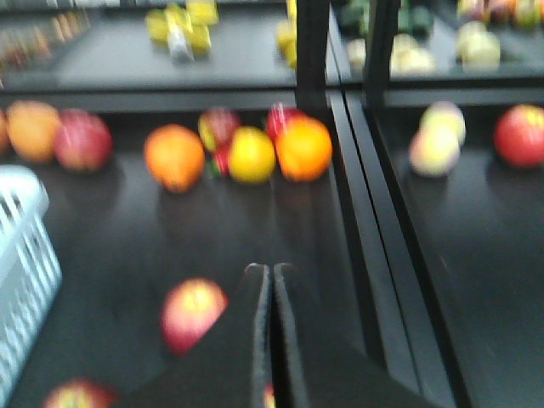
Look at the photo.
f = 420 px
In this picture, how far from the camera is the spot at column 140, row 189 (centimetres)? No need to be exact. about 71 centimetres
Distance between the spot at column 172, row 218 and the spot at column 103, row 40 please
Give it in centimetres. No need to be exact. about 94 centimetres
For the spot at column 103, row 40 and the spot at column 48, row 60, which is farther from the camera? the spot at column 103, row 40
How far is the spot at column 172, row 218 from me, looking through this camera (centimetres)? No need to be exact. about 65 centimetres
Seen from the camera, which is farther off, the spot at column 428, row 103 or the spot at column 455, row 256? the spot at column 428, row 103
